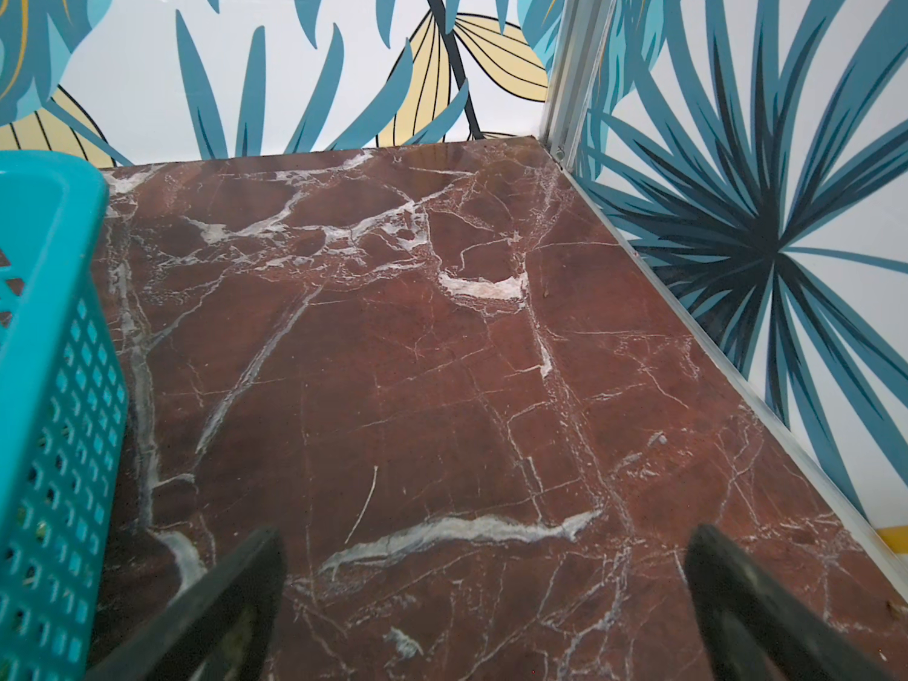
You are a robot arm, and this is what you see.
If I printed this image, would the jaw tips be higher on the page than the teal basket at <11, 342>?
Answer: no
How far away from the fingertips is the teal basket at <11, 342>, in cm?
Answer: 14.1
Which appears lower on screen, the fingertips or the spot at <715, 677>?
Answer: the spot at <715, 677>
